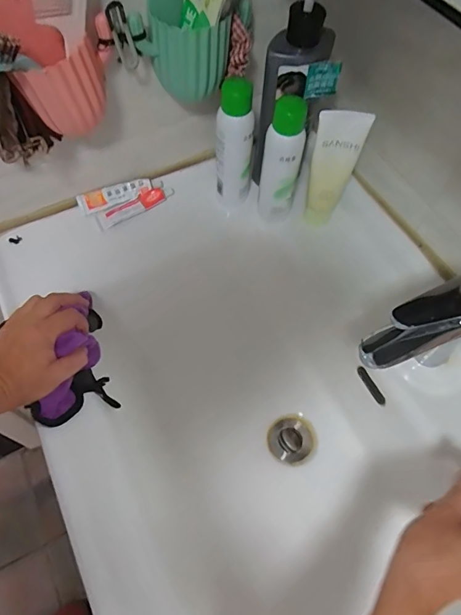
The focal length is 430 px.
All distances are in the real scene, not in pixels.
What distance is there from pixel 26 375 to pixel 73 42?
0.323 metres

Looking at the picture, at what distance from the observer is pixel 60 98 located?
42.1 cm

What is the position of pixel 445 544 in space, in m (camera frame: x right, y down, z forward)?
(0.162, 0.179, 0.323)

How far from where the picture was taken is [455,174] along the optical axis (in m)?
0.461

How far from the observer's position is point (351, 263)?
572 mm

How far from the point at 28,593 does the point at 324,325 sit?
980mm

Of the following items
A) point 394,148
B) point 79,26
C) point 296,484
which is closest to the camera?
point 79,26

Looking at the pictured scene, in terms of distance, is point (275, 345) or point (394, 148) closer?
point (394, 148)

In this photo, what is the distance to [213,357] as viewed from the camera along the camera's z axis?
0.592 m

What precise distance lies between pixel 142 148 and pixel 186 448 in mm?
403

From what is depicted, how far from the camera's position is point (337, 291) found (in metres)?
0.578

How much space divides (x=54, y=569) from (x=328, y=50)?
120.3cm

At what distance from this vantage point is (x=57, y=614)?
969 millimetres

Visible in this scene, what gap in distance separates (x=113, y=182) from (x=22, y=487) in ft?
3.002

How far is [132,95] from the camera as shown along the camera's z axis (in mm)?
498

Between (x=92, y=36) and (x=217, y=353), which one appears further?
(x=217, y=353)

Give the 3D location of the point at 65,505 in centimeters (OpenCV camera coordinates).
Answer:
(-16.6, 19.8, 42.8)

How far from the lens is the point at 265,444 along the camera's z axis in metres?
0.582

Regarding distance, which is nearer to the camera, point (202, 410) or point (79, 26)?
point (79, 26)

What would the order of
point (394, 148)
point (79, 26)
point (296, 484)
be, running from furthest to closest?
point (296, 484) > point (394, 148) > point (79, 26)

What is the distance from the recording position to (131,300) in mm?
572

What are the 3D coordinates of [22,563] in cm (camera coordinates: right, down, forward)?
(-50.4, 62.1, 103.5)

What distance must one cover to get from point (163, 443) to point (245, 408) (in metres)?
0.121
